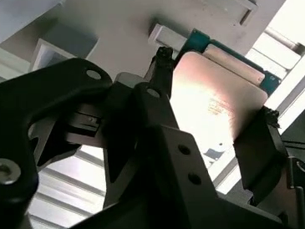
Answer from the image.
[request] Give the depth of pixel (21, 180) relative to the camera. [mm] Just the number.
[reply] 67
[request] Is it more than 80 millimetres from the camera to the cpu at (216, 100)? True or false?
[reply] true
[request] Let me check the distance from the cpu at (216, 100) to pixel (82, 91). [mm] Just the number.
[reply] 66
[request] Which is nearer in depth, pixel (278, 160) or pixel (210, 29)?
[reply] pixel (278, 160)
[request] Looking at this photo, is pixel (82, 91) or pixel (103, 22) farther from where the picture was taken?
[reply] pixel (103, 22)
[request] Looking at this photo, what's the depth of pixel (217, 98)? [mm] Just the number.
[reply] 146
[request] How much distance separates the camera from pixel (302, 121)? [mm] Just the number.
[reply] 1272
